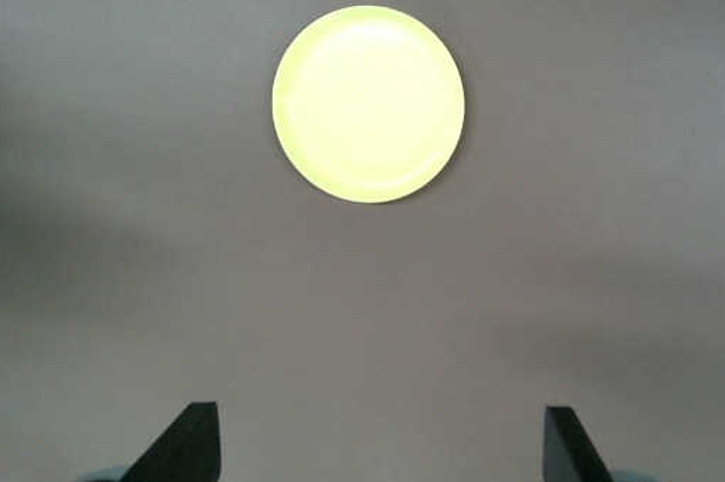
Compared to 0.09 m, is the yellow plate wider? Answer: Yes
